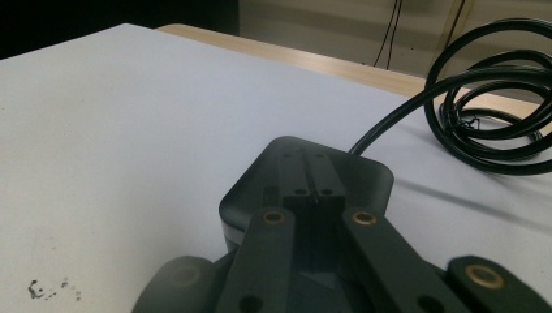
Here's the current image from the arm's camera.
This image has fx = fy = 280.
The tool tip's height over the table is 64 millimetres.
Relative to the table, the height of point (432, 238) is 0 millimetres.
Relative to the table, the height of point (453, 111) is 16 millimetres.
